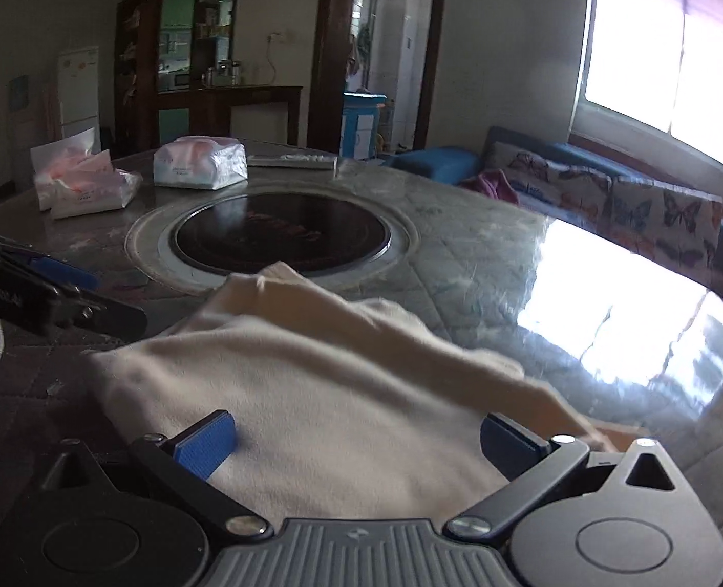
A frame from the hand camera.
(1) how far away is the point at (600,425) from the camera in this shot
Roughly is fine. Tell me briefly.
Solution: 7 inches from the camera.
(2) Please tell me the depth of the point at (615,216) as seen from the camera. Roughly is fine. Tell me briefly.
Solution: Looks like 57 inches.
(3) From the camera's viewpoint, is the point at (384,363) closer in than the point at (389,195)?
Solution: Yep.
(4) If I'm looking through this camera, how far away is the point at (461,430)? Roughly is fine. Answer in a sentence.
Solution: The depth is 7 inches.
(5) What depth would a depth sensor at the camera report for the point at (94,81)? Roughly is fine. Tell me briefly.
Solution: About 110 inches from the camera.
